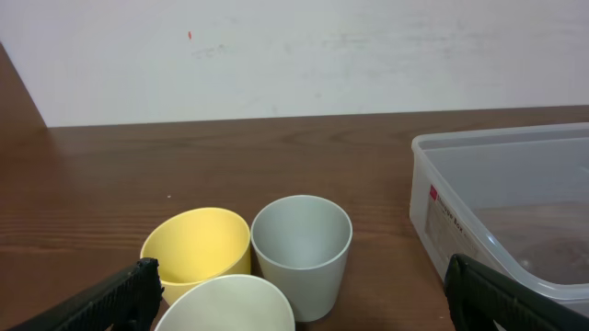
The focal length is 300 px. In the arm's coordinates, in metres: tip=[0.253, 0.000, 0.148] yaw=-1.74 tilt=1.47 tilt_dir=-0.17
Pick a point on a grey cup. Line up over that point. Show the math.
Grey cup: at (301, 226)
Going straight down, the gripper lands: below the image
Offset right in the image ≈ 0.001 m
Offset up in the image ≈ 0.135 m
Image right, in the arm's axes = (cos(yaw), sin(yaw)) = (cos(-1.74), sin(-1.74)) = (-0.168, -0.986)
Image up, in the arm's axes = (-sin(yaw), cos(yaw)) = (0.986, -0.168)
Move = offset right × image right + offset up × image up = 0.001 × (-0.168, -0.986) + 0.135 × (0.986, -0.168) = (0.133, -0.024) m
Goal = tip + move = (0.253, 0.000) + (0.133, -0.024) = (0.386, -0.024) m
Length of the move = √(0.133² + (-0.024)²) = 0.135 m
Lined up before moving (within 0.02 m)? 0.135 ≥ 0.02, so no
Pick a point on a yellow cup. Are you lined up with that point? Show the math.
Yellow cup: at (197, 244)
Going straight down, the gripper lands: below the image
Offset right in the image ≈ -0.088 m
Offset up in the image ≈ 0.118 m
Image right, in the arm's axes = (cos(yaw), sin(yaw)) = (cos(-1.74), sin(-1.74)) = (-0.168, -0.986)
Image up, in the arm's axes = (-sin(yaw), cos(yaw)) = (0.986, -0.168)
Move = offset right × image right + offset up × image up = -0.088 × (-0.168, -0.986) + 0.118 × (0.986, -0.168) = (0.131, 0.067) m
Goal = tip + move = (0.253, 0.000) + (0.131, 0.067) = (0.384, 0.067) m
Length of the move = √(0.131² + 0.067²) = 0.147 m
Lined up (within 0.02 m)? 0.147 ≥ 0.02, so no
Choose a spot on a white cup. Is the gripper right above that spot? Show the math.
White cup: at (234, 302)
Going straight down, the gripper lands: below the image
Offset right in the image ≈ -0.042 m
Offset up in the image ≈ 0.053 m
Image right, in the arm's axes = (cos(yaw), sin(yaw)) = (cos(-1.74), sin(-1.74)) = (-0.168, -0.986)
Image up, in the arm's axes = (-sin(yaw), cos(yaw)) = (0.986, -0.168)
Move = offset right × image right + offset up × image up = -0.042 × (-0.168, -0.986) + 0.053 × (0.986, -0.168) = (0.059, 0.033) m
Goal = tip + move = (0.253, 0.000) + (0.059, 0.033) = (0.312, 0.033) m
Length of the move = √(0.059² + 0.033²) = 0.068 m
Lined up (within 0.02 m)? 0.068 ≥ 0.02, so no
